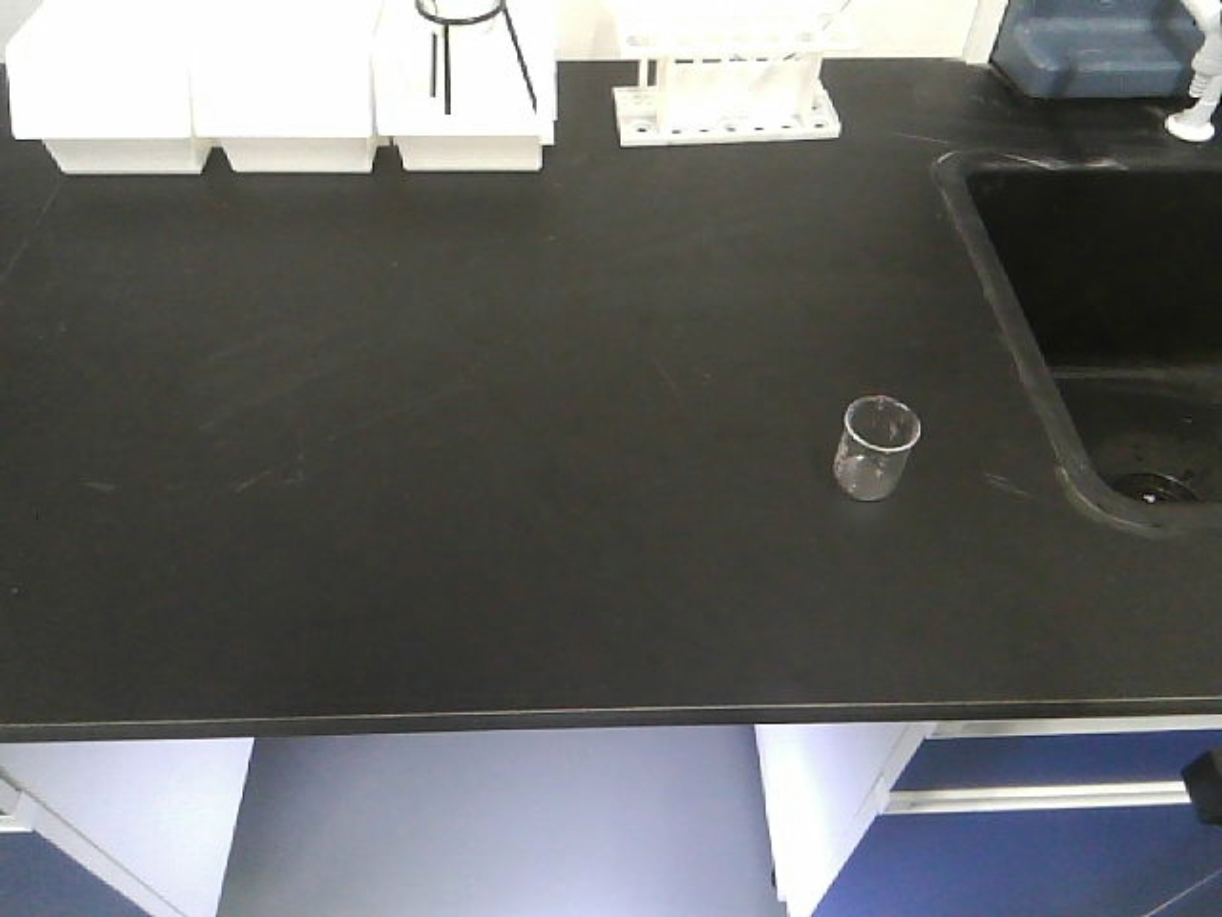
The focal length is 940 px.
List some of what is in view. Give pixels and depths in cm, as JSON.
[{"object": "blue plastic container", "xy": [1051, 48], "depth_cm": 96.6}, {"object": "black wire tripod stand", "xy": [447, 90], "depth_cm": 96.7}, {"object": "white test tube rack", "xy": [694, 86], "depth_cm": 91.6}]
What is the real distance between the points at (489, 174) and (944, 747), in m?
0.632
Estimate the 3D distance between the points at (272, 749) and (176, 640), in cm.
83.9
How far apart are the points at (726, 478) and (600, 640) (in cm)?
15.4
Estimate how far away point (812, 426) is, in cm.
68.4
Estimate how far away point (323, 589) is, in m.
0.602
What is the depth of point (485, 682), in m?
0.560
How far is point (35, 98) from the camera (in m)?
0.834
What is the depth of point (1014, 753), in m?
0.678
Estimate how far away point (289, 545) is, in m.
0.620
